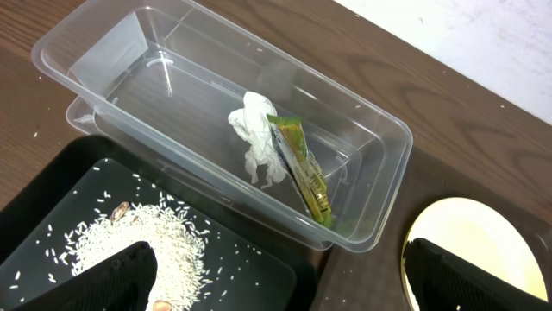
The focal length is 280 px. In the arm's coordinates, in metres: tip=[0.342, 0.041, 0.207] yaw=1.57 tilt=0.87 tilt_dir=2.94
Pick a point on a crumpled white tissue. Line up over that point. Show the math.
Crumpled white tissue: at (257, 137)
Going straight down, the gripper lands at: (228, 265)
Offset right in the picture ≈ 0.019 m
Offset up in the picture ≈ 0.130 m
Picture right, in the arm's axes = (cos(yaw), sin(yaw)) = (cos(1.57), sin(1.57)) = (0.001, 1.000)
Picture up, in the arm's axes = (-sin(yaw), cos(yaw)) = (-1.000, 0.001)
Move = offset right · picture right + offset up · picture up = 0.019 · (0.001, 1.000) + 0.130 · (-1.000, 0.001) = (-0.130, 0.019) m
New position = tip + move = (0.342, 0.041) + (-0.130, 0.019) = (0.212, 0.060) m
Length of the move = √((-0.130)² + 0.019²) = 0.131 m
Already lined up (within 0.02 m)? 0.131 ≥ 0.02, so no
